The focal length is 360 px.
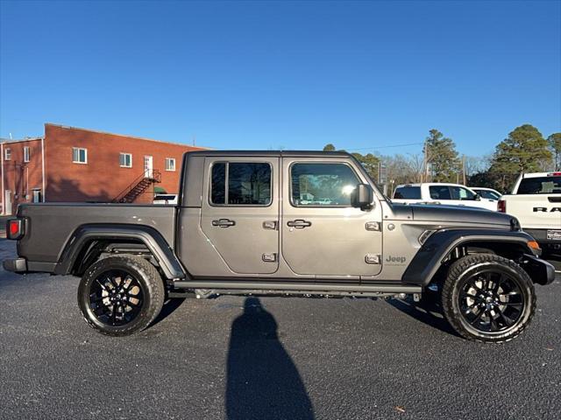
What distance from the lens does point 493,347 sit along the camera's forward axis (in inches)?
145

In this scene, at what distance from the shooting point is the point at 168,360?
3416 mm

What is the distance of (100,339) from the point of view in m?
3.91

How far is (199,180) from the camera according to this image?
13.5 feet

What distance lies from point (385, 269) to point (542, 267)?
164cm

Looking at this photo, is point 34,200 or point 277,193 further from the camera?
point 34,200

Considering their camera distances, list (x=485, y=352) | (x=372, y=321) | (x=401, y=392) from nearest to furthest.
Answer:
1. (x=401, y=392)
2. (x=485, y=352)
3. (x=372, y=321)

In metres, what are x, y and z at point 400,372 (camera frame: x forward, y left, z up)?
(3.20, -1.06, -1.44)

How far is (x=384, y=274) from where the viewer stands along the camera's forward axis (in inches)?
153

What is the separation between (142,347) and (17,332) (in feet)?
5.23

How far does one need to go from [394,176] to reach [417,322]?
5043 cm

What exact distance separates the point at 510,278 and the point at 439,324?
40.1 inches

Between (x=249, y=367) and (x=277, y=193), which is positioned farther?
(x=277, y=193)

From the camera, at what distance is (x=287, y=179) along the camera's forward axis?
4023 mm

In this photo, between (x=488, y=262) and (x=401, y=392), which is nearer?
(x=401, y=392)

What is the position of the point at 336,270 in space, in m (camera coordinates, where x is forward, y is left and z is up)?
(3.91, -0.60, -0.66)

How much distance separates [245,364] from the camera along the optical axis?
3.34 metres

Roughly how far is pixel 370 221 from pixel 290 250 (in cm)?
92

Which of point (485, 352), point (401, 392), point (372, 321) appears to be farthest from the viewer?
point (372, 321)

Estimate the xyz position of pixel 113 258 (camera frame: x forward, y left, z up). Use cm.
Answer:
(407, 189, -55)

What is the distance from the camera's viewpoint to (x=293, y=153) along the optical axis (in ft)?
13.5

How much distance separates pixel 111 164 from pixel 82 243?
109 feet

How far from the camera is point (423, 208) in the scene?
13.2 ft
